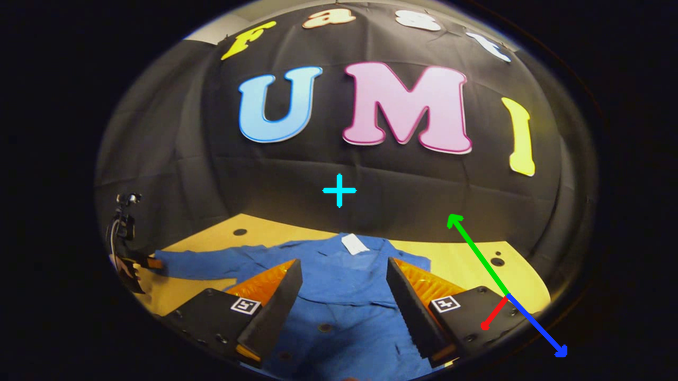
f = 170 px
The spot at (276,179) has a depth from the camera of 53.8 cm.
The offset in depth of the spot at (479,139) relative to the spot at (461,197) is -8.0 cm.
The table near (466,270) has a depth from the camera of 31.2 cm.
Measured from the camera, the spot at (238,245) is 43.4 cm away.
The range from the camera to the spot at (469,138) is 33.4 cm.
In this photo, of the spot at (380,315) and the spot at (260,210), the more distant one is the spot at (260,210).
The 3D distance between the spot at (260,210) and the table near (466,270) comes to 73.1 cm.
